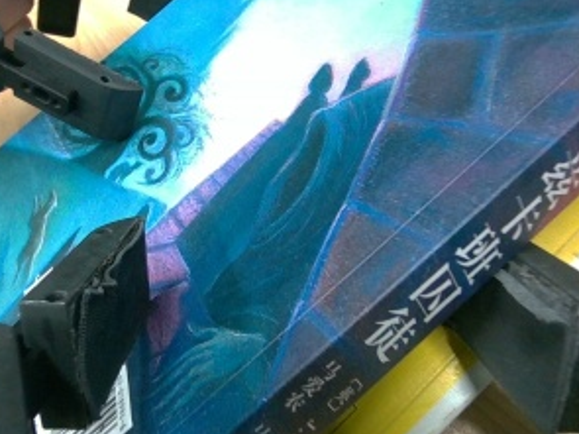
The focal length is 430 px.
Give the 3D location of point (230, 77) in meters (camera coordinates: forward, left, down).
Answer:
(0.142, 0.020, -0.047)

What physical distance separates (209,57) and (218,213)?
82 mm

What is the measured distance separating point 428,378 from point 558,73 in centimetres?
6.6

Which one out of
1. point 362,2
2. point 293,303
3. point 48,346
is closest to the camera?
point 48,346

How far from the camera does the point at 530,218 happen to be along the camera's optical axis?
0.262 ft

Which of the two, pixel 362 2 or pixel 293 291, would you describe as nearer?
pixel 293 291

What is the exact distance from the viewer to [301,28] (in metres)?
0.143

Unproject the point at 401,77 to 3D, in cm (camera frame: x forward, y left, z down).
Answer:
(10.2, -2.6, -3.3)

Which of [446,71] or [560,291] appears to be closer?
[560,291]

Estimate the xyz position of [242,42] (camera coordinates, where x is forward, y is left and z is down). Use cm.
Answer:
(15.4, 1.7, -6.4)

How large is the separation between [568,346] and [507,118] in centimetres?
4.3

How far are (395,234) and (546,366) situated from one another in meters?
0.031

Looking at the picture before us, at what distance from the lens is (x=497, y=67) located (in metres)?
0.093

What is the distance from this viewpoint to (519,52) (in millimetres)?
93

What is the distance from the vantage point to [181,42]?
16.9 centimetres

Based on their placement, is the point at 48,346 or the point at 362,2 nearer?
the point at 48,346

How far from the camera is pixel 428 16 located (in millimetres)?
112

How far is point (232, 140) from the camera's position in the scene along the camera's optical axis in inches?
4.71

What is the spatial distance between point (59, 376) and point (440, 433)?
8.0cm

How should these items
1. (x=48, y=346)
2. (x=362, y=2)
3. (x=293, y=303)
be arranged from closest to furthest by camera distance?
1. (x=48, y=346)
2. (x=293, y=303)
3. (x=362, y=2)

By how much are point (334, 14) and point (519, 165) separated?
0.086 metres

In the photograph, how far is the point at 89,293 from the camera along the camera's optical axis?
0.064 meters

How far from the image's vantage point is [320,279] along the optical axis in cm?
8.3
